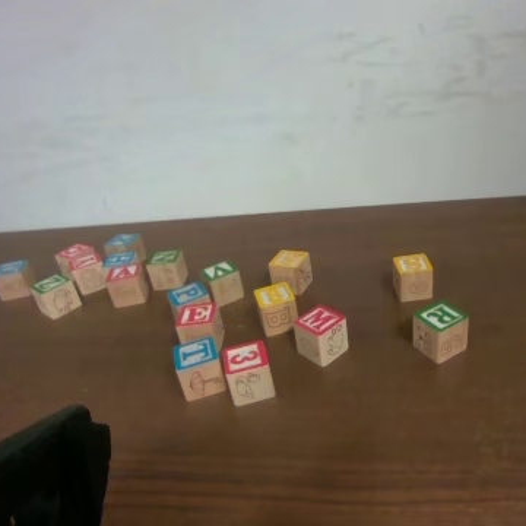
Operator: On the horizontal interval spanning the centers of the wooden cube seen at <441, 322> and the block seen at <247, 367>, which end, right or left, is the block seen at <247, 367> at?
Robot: left
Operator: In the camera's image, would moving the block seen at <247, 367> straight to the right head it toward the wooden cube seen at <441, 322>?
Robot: yes
